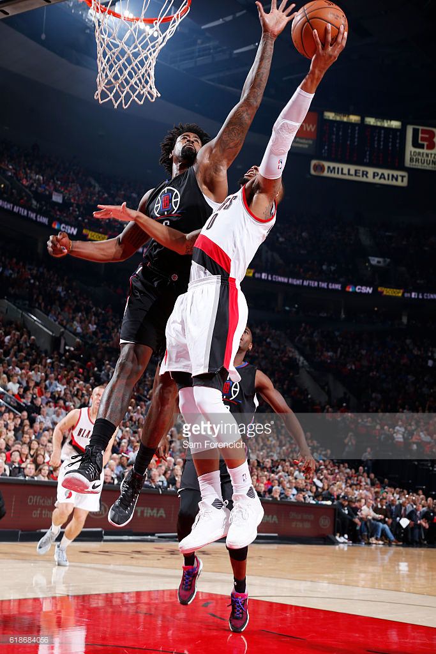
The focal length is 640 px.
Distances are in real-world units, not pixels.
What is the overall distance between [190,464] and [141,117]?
77.1 feet

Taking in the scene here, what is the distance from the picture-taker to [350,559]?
11.4 m

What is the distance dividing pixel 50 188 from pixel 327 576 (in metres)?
18.6

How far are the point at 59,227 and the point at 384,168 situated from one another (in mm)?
13468

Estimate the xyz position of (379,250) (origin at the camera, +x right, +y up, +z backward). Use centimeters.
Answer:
(762, 363, -3033)

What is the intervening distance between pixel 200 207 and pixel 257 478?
11.5 metres

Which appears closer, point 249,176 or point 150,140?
point 249,176

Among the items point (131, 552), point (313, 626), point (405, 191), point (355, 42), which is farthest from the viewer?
point (405, 191)

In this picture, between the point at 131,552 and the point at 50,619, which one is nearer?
the point at 50,619

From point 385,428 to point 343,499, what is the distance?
7.01m

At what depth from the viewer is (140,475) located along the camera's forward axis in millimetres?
4391

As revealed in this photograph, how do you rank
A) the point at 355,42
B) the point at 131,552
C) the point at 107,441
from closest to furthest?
the point at 107,441
the point at 131,552
the point at 355,42

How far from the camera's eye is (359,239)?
30625 millimetres

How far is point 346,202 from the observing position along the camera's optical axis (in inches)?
1276

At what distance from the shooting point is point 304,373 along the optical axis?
26453 mm

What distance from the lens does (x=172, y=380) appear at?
14.7ft

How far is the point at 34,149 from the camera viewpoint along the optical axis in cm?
2498

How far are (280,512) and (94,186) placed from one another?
16.2m

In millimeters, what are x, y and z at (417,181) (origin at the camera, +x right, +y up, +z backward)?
(9549, 6971, -30703)

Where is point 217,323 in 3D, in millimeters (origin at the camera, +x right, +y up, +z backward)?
(-4, 20, -3727)

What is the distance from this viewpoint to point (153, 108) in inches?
1022

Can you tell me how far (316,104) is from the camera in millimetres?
29141
